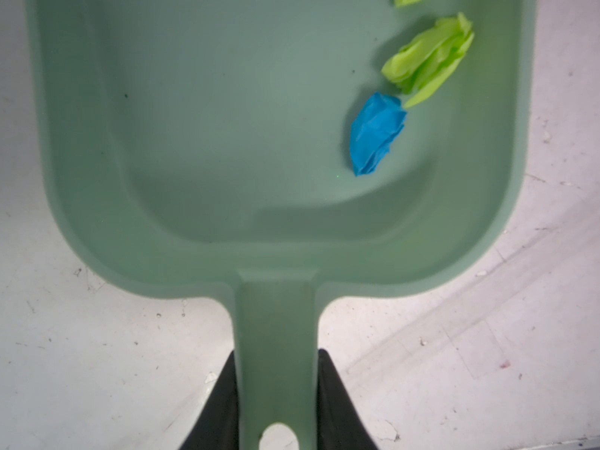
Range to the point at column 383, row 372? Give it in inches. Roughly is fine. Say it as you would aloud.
Six inches
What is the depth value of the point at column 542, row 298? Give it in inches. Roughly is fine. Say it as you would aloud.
Five inches
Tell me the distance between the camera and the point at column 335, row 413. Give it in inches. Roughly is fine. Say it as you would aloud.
Three inches
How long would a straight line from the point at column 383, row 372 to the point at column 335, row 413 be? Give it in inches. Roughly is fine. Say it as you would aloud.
Three inches
